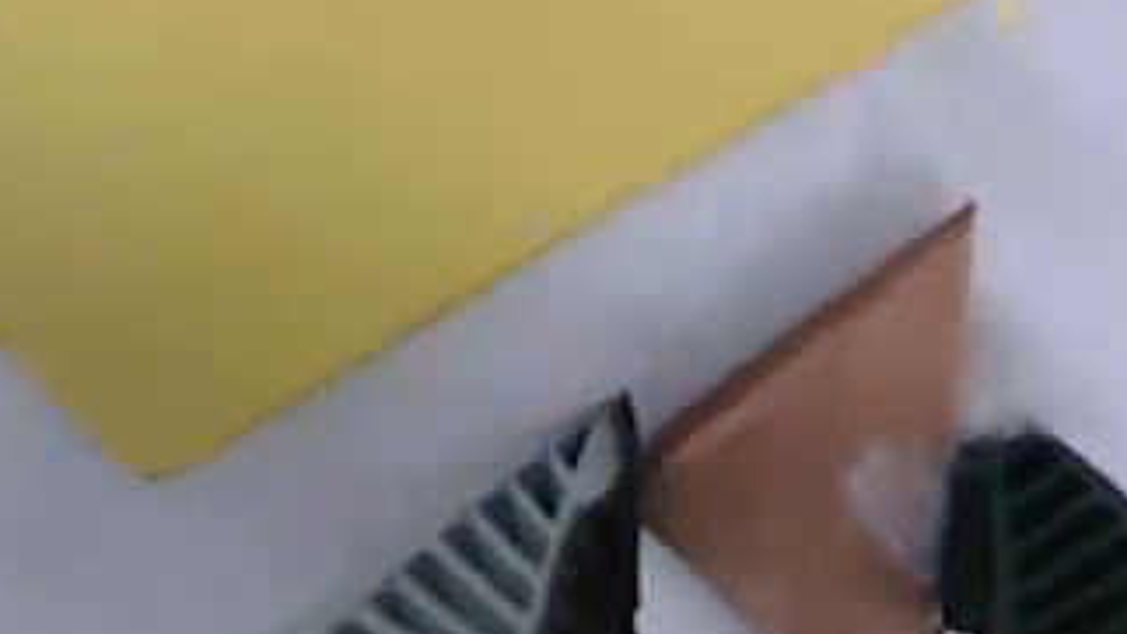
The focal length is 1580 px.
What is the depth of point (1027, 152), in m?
0.11
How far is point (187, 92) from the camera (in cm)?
10.2
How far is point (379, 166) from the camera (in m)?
0.10
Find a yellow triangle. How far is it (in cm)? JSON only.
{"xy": [201, 85], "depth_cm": 10.2}
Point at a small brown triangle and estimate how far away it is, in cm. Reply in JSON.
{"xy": [799, 481], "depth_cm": 12.1}
